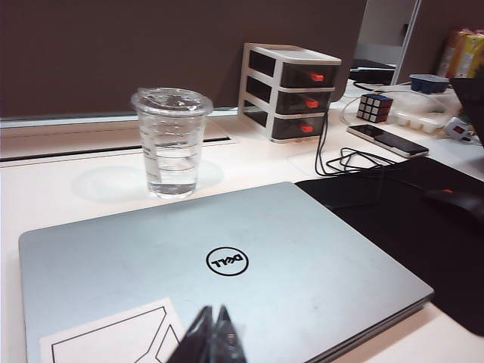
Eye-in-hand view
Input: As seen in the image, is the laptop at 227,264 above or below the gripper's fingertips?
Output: The laptop at 227,264 appears above the gripper's fingertips in the image.
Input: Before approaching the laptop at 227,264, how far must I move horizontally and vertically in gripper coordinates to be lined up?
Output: Move 1.2 cm to the left and 14.0 cm down.
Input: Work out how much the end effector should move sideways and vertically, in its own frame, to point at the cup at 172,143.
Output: The alignment correction needed for the cup at 172,143 in the gripper's own frame is 8.2 cm to the left and 7.5 cm down.
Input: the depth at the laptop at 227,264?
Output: 31.7 cm from the camera.
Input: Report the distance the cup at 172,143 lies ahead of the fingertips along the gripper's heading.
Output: 30.7 cm or so.
